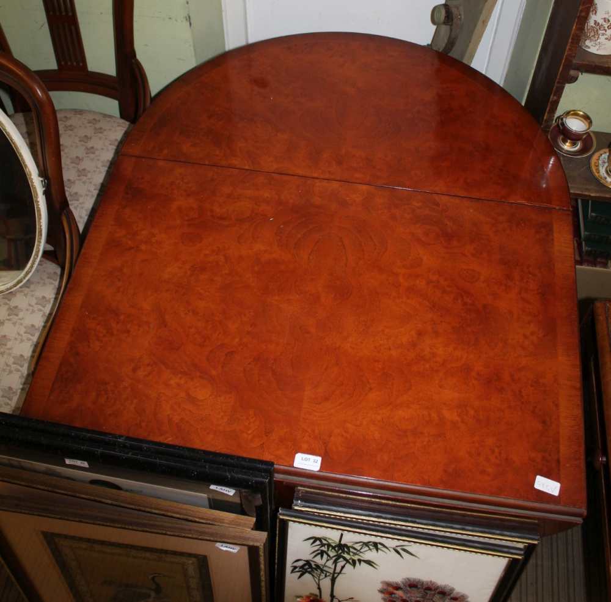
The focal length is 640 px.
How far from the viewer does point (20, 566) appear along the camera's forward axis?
1321 millimetres

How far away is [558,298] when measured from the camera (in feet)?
4.13

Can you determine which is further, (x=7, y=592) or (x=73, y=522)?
(x=7, y=592)

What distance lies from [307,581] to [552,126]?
128cm

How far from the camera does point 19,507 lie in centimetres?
113

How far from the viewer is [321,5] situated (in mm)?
2049

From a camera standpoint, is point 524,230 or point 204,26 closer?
point 524,230

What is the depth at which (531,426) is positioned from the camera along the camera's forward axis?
111 cm

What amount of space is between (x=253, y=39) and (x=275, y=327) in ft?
4.44

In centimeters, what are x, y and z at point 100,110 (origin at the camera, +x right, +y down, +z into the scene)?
(-73, -68, 229)

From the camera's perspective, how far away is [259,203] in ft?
4.52

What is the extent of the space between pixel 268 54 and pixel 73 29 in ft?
1.79

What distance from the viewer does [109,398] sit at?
111cm

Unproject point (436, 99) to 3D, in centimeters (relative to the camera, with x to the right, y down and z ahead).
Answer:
(33, -50, 162)

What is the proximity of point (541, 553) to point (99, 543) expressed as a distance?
3.78 ft

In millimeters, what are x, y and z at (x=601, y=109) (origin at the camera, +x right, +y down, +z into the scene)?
(892, -576, 1938)

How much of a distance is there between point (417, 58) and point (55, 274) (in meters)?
1.08

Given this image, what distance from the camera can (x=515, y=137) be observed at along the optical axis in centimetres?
154

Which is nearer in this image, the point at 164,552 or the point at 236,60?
the point at 164,552

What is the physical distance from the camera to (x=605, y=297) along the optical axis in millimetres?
1926

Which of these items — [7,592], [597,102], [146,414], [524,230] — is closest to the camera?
[146,414]

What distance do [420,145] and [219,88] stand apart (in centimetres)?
53

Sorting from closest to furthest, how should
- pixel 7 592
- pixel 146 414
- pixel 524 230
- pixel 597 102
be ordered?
pixel 146 414, pixel 524 230, pixel 7 592, pixel 597 102
